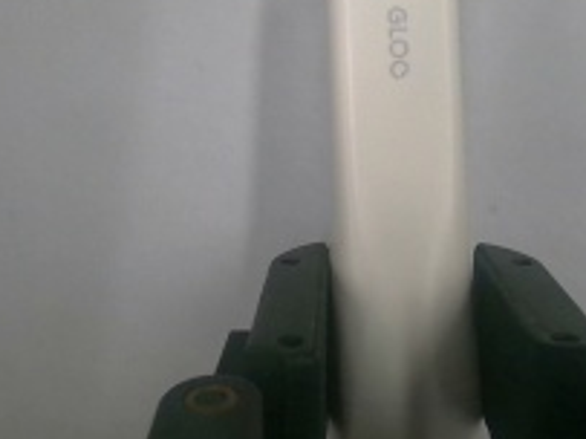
The distance of the spot at pixel (422, 356) from the white glue stick at (402, 128) is about 3.1 cm.
The real-world distance between the spot at pixel (581, 428) and the spot at pixel (249, 368) is approximately 3.9 cm.
Taking depth into account, the spot at pixel (287, 353) and the spot at pixel (226, 405) are 0.9 cm apart.
The spot at pixel (581, 428) lies at roughly 6.9 cm from the camera.
The spot at pixel (226, 405) lies at roughly 6.7 cm from the camera.
The camera is separated from the spot at pixel (422, 356) by 8.4 cm.
Of the spot at pixel (249, 368) and the spot at pixel (27, 180), the shallower in depth is the spot at pixel (249, 368).
